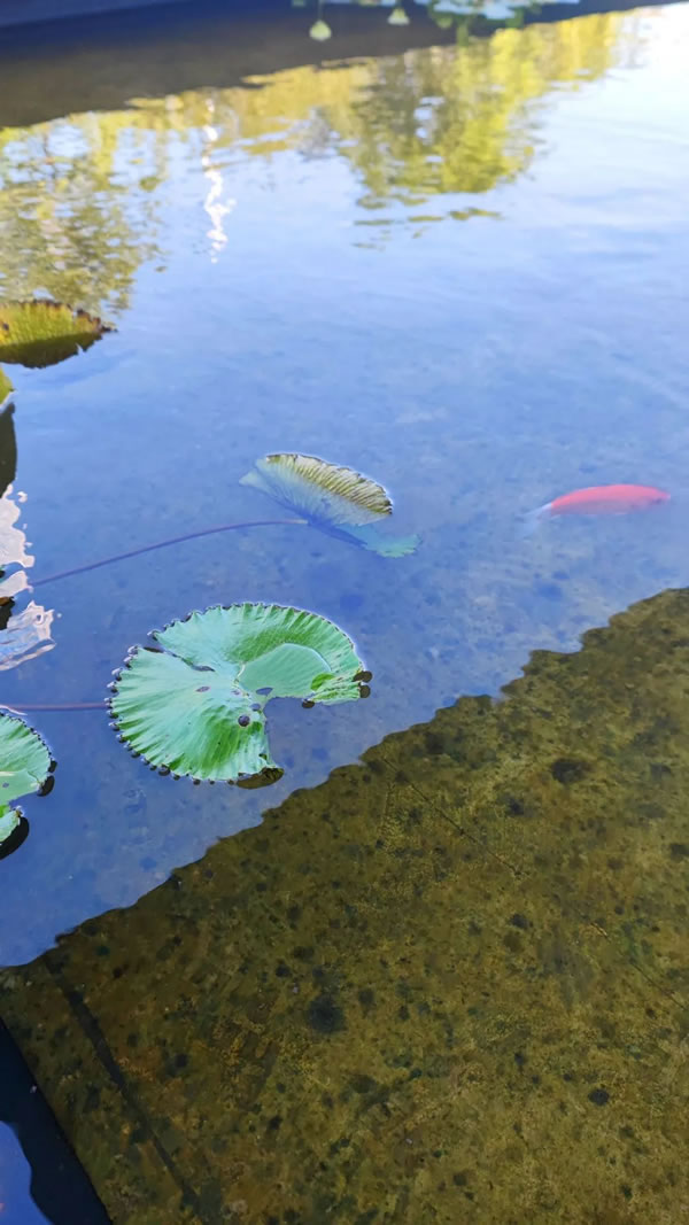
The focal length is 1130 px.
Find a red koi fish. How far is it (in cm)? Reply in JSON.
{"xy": [600, 501], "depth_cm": 136.5}
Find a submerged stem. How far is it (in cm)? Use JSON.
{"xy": [167, 544], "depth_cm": 132.5}
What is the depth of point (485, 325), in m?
1.751
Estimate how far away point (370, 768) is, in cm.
109.4
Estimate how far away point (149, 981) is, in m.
0.951
